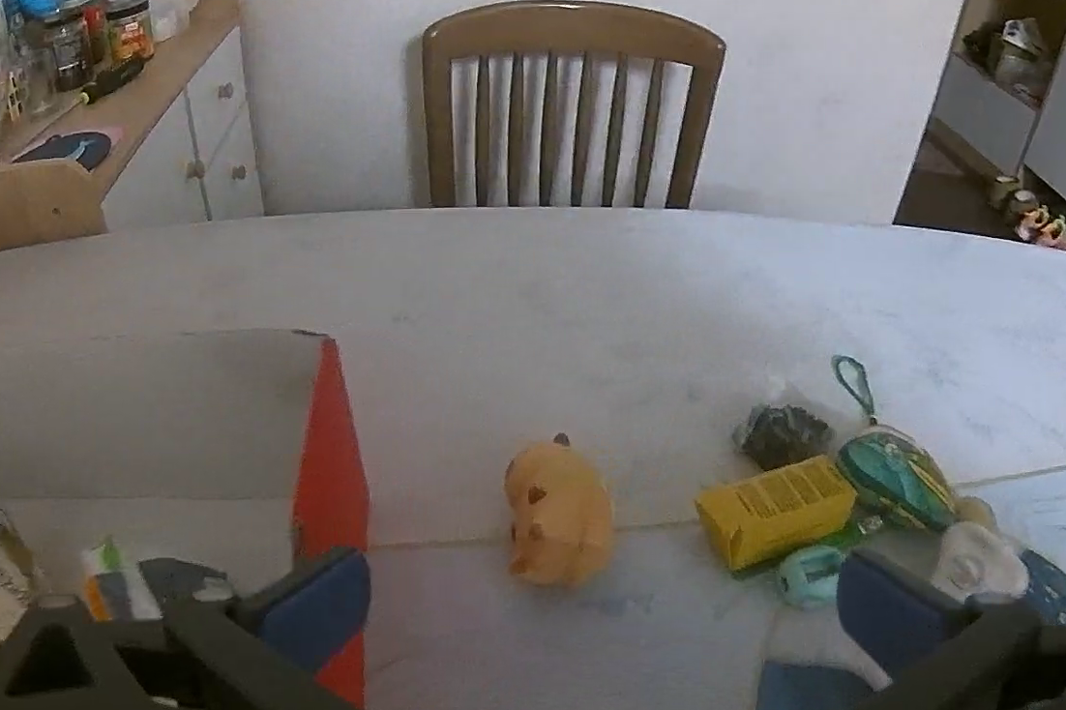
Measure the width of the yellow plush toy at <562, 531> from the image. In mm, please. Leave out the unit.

43

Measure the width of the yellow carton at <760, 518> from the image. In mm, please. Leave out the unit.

39

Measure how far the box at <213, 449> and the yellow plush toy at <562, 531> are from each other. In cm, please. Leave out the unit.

17.8

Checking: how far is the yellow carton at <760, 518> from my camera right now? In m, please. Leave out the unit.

0.317

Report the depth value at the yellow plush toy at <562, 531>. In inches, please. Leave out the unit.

11.6

